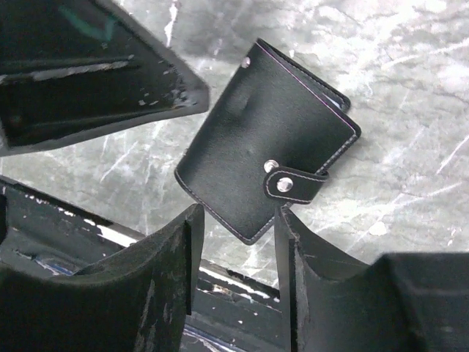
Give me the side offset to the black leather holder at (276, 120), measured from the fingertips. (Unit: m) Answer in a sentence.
The lateral shift required before the jaws line up with the black leather holder at (276, 120) is 0.021 m right.
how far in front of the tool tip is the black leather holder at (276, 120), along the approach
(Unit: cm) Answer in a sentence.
The approach-axis offset between the TCP and the black leather holder at (276, 120) is 6.7 cm.
